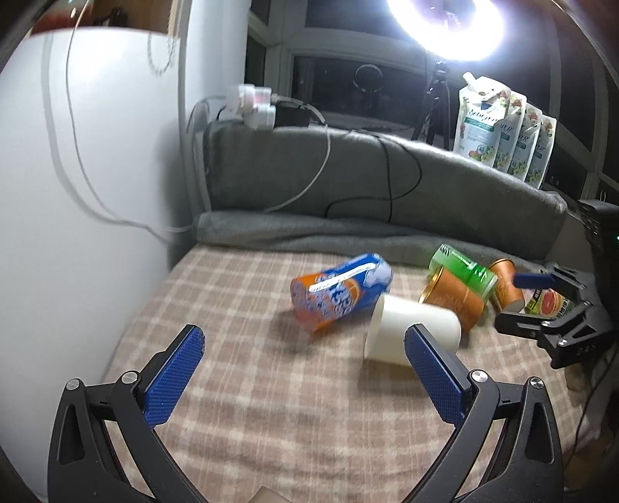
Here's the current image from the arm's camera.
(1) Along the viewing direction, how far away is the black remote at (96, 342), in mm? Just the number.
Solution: Not found
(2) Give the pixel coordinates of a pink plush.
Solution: Not visible
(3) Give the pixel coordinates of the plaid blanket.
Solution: (252, 406)
